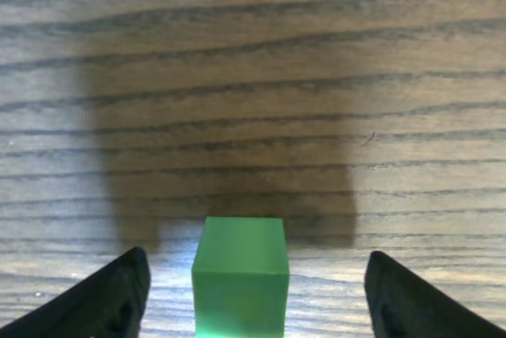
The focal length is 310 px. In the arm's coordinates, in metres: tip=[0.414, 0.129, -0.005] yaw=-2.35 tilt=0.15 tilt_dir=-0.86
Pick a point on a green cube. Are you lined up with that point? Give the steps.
Green cube: pixel (241, 268)
Going straight down, the gripper lands at: (256, 266)
Offset right in the image ≈ -0.005 m
Offset up in the image ≈ 0.009 m
Image right, in the arm's axes = (cos(yaw), sin(yaw)) = (cos(-2.35), sin(-2.35)) = (-0.703, -0.711)
Image up, in the arm's axes = (-sin(yaw), cos(yaw)) = (0.711, -0.703)
Move = offset right * image right + offset up * image up = -0.005 * (-0.703, -0.711) + 0.009 * (0.711, -0.703) = (0.010, -0.003) m
Goal = tip + move = (0.414, 0.129) + (0.010, -0.003) = (0.424, 0.126) m
Length of the move = sqrt(0.010^2 + (-0.003)^2) = 0.010 m
Lined up (within 0.02 m)? 0.010 < 0.02, so yes
